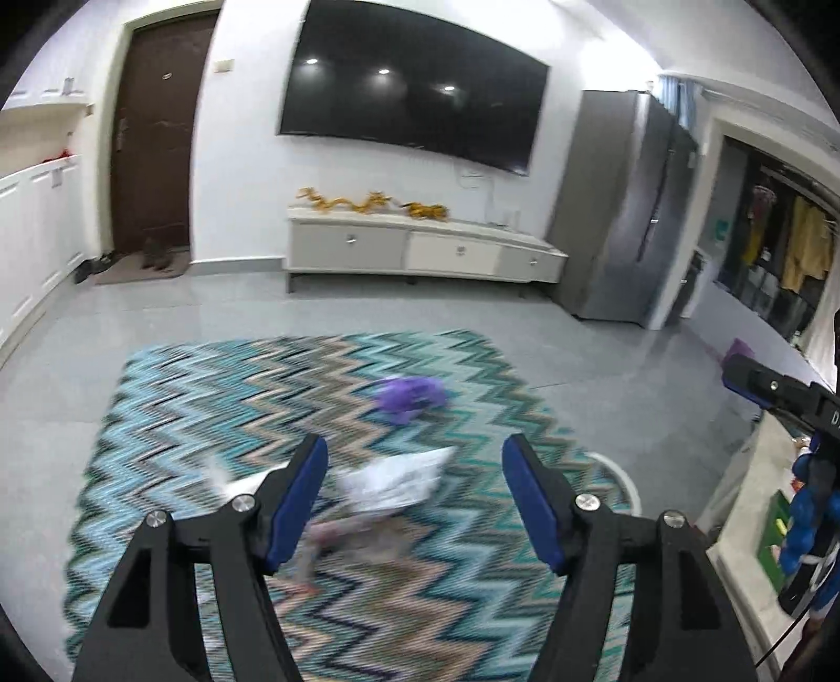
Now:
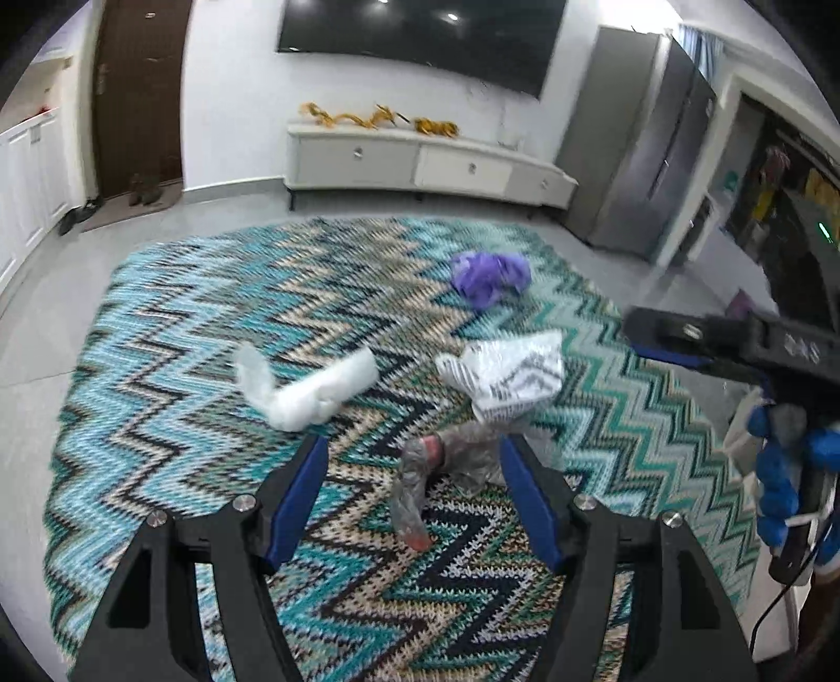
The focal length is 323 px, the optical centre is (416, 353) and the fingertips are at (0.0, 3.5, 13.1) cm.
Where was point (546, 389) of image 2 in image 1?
[418, 497]
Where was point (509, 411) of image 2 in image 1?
[375, 514]
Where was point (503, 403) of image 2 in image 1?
[371, 508]
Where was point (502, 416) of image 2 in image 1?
[370, 517]
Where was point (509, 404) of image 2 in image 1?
[376, 509]
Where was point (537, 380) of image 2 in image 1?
[411, 491]
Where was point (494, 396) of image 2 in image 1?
[366, 503]
